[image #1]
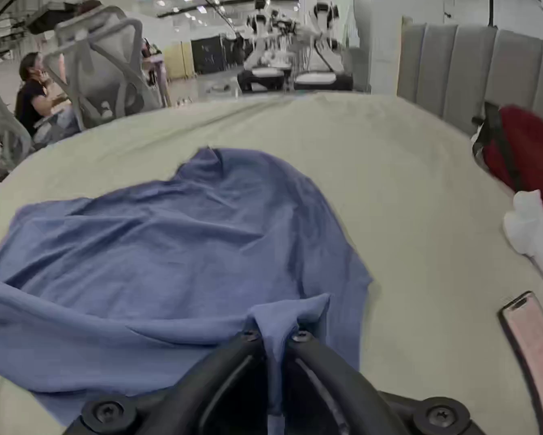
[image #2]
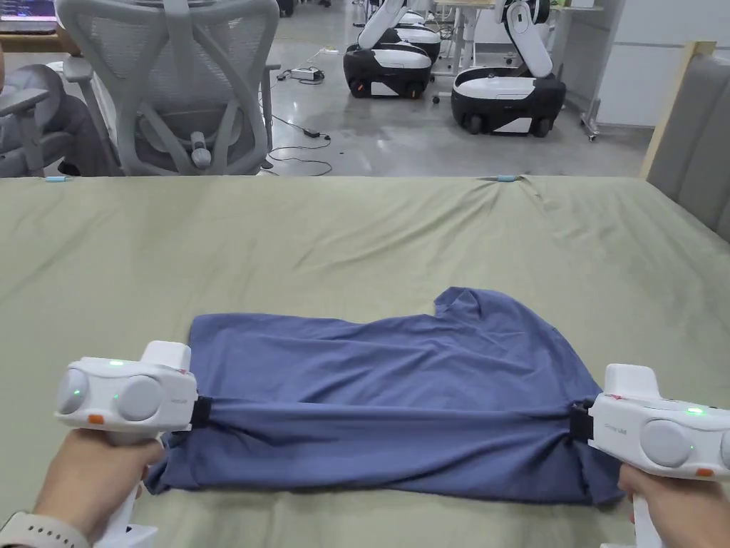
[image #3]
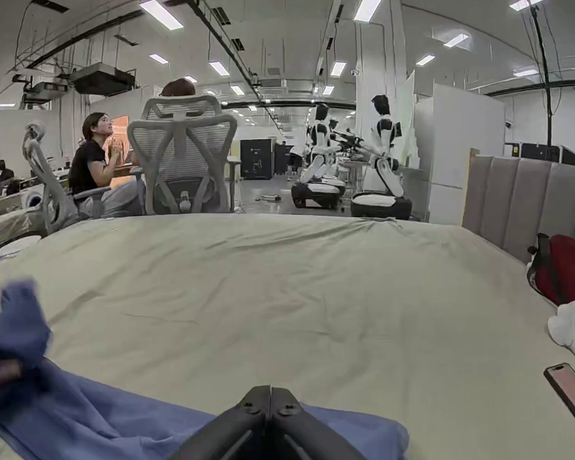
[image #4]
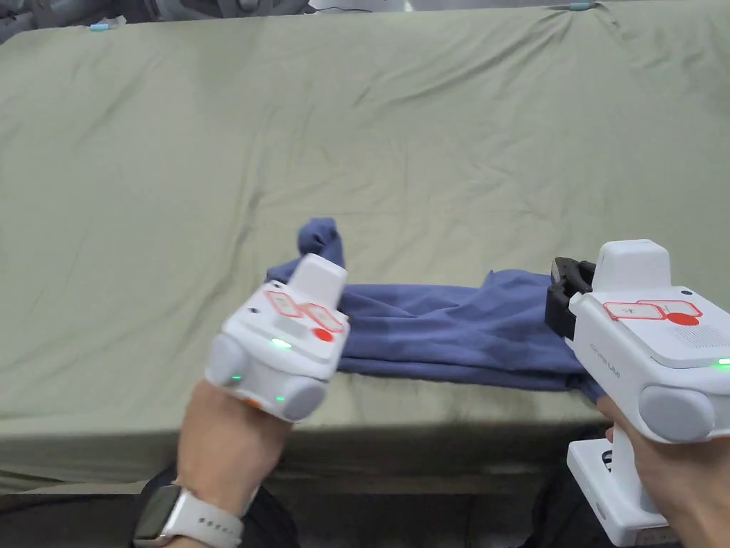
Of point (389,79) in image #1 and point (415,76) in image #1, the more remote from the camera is point (389,79) in image #1.
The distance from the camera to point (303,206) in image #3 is 3802 mm.
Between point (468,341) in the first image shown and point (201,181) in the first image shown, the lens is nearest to point (468,341) in the first image shown.
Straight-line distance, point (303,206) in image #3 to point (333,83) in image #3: 5301 mm.
